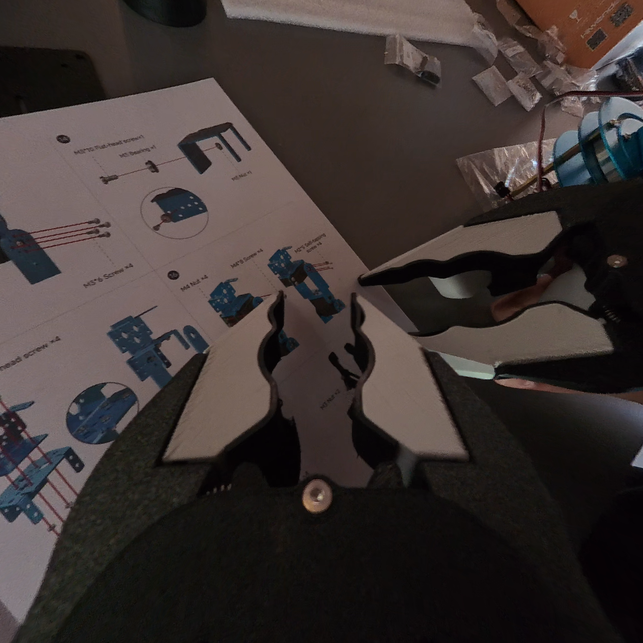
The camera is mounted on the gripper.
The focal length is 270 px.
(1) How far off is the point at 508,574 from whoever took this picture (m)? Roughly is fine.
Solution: 0.04 metres.
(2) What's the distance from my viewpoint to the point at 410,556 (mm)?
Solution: 44 millimetres.
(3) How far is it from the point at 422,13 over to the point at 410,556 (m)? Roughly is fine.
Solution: 0.45 metres.
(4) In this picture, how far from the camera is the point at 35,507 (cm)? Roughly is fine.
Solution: 10 centimetres.
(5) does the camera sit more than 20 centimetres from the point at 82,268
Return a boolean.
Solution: False
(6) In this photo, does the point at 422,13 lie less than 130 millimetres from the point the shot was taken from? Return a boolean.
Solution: False
